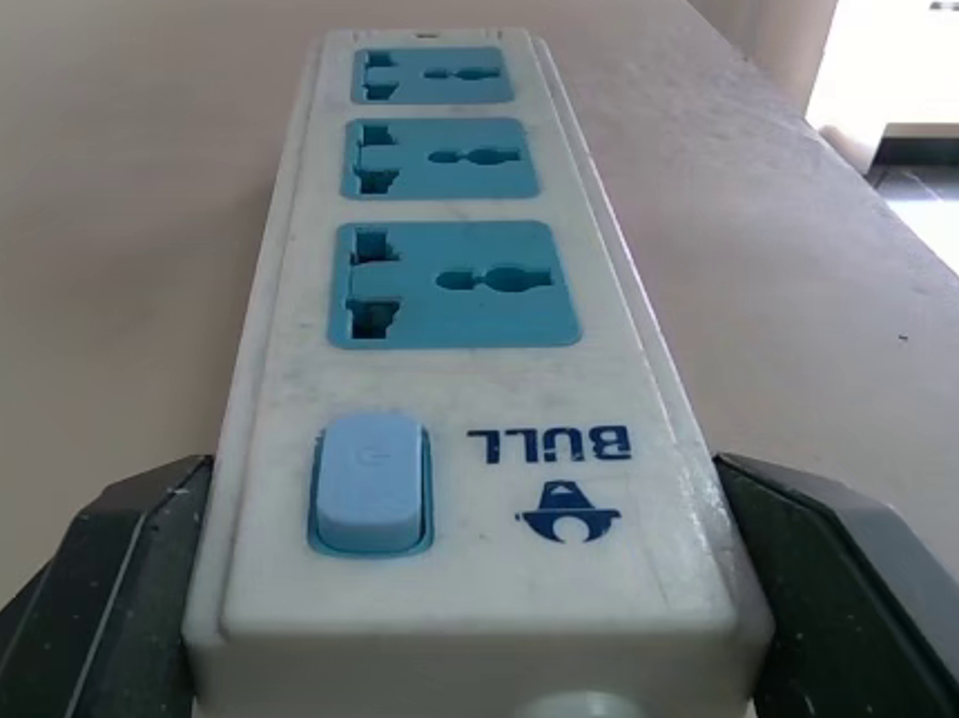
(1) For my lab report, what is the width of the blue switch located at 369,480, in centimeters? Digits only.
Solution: 1.2
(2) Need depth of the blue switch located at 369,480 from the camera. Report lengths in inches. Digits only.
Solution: 3.6
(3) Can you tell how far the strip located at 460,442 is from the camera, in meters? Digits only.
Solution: 0.101
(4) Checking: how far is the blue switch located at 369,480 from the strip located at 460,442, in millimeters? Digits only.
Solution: 14
